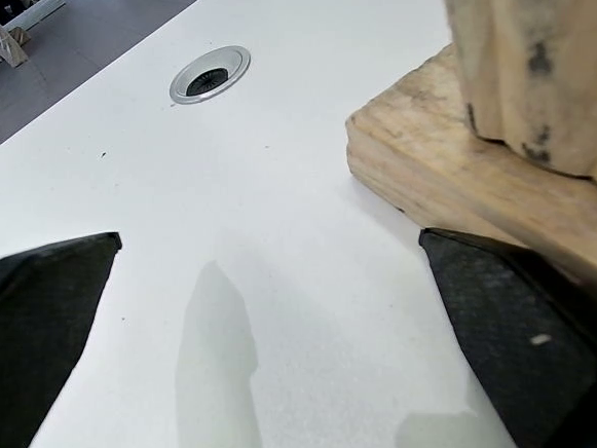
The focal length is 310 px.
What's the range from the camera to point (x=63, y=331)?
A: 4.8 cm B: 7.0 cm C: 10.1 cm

B

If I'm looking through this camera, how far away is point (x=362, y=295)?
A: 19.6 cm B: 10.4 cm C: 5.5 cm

B

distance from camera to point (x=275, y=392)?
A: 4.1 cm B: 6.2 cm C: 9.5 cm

C

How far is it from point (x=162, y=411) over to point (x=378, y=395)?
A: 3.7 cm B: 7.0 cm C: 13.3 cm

B

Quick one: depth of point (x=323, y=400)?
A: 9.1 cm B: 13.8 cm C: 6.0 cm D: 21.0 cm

A

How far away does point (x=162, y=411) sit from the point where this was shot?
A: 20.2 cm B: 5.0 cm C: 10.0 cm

C

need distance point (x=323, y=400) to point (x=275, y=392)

1.5 cm.

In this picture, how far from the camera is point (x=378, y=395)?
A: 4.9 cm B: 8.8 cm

B

